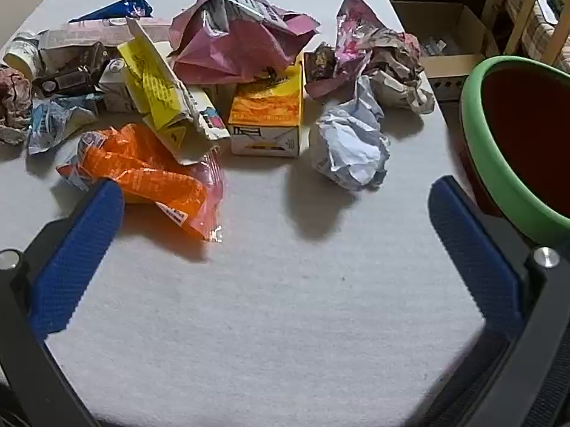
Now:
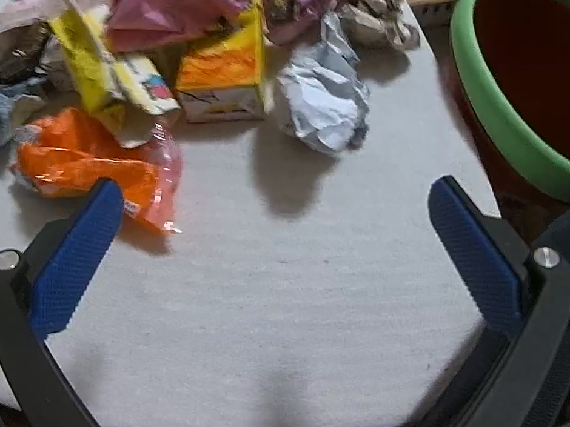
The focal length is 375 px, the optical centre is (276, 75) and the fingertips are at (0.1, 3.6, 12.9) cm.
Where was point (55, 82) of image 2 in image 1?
[107, 102]
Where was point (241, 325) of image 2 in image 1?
[263, 329]
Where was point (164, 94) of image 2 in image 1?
[218, 124]
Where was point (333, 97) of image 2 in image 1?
[362, 142]
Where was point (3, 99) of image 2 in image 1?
[57, 108]
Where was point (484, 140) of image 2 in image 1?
[483, 193]
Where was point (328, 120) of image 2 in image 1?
[358, 159]
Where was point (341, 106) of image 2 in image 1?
[368, 150]
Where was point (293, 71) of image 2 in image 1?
[330, 118]
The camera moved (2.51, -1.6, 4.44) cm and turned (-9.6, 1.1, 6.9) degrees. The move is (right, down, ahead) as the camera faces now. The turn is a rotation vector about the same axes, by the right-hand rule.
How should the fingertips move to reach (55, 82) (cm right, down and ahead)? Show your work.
In image 1: (107, 102)
Lens distortion: too large to triangulate
Depth ≈ 27.9 cm
Right of the camera ≈ -18.8 cm
Down from the camera ≈ 0.6 cm
Offset = (right, down, depth) - fingertips = (-18.8, 0.6, 27.9) - (0.1, 3.6, 12.9) = (-18.9, -3.0, 15.0) cm
Between the fingers? no
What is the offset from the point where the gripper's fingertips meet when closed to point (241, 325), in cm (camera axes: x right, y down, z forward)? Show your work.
In image 1: (263, 329)
Lens distortion: large, but it has little effect on this depth
Corrected for the turn = (263, 329) rotated by (9.6, -1.1, -6.9) degrees = (282, 246)
Shift in y = 246 - 325 = -79 px
Pixels from centre = 246 - 75 = 171 px
Depth = (focal length × move down - pixels from centre × move ahead) / shift = (375 × (-1.6) - 171 × 4.44) / (-79) = (-600 - 759.24) / (-79) = -1359.24 / (-79) = 17.2 cm
Right of the camera ≈ -1.9 cm
Down from the camera ≈ 13.8 cm
Offset = (right, down, depth) - fingertips = (-1.9, 13.8, 17.2) - (0.1, 3.6, 12.9) = (-2.0, 10.2, 4.3) cm
Between the fingers? no
